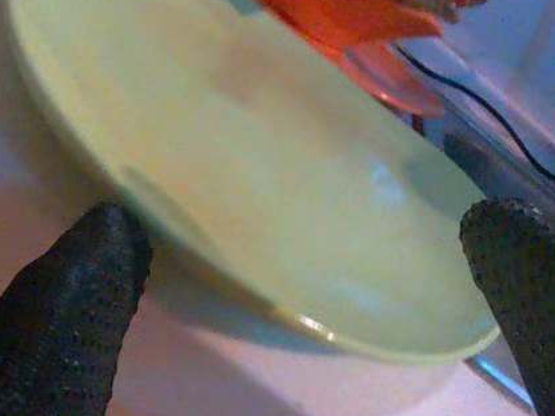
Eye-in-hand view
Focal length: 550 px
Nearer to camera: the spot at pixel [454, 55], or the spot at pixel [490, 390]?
the spot at pixel [490, 390]
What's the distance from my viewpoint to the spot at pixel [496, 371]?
19.6 cm
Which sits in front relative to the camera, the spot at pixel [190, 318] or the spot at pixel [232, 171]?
the spot at pixel [190, 318]
